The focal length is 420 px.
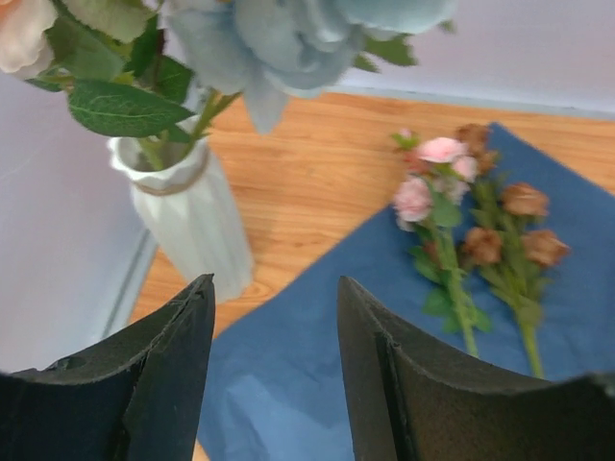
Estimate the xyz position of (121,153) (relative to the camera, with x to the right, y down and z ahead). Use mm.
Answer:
(-133, -55, 288)

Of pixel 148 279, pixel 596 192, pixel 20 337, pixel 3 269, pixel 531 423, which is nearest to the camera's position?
pixel 531 423

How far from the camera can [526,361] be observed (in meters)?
0.442

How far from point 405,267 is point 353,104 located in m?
0.274

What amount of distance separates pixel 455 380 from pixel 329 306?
16.26 inches

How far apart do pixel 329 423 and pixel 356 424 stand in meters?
0.326

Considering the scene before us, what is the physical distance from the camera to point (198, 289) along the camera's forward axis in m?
0.123

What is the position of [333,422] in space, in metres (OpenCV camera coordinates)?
(0.025, 0.189, 0.408)

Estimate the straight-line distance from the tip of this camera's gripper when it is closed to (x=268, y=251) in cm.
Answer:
36.6

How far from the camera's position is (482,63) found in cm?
58.8

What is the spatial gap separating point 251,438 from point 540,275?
0.353 metres

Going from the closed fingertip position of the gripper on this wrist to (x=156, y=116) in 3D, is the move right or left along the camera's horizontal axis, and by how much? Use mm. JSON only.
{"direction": "left", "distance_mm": 41}

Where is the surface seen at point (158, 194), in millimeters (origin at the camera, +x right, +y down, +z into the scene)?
(-110, -26, 298)

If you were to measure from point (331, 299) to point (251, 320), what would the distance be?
94 millimetres

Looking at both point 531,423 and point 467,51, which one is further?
point 467,51

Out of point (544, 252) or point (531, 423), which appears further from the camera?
point (544, 252)

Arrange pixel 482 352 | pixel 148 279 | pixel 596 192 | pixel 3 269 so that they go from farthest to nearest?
1. pixel 596 192
2. pixel 148 279
3. pixel 482 352
4. pixel 3 269

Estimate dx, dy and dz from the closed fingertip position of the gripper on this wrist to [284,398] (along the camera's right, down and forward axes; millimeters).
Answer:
(-11, 149, 264)

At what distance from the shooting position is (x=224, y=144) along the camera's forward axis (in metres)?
0.598

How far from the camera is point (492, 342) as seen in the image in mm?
452

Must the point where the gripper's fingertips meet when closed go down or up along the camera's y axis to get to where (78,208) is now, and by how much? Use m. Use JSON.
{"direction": "up", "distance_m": 0.042}

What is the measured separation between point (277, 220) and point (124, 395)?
47.6 cm

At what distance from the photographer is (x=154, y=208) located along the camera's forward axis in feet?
1.013

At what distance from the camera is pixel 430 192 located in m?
0.480

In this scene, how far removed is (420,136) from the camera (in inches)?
23.46

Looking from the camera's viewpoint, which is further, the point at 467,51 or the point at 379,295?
the point at 467,51

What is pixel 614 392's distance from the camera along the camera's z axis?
0.034 meters
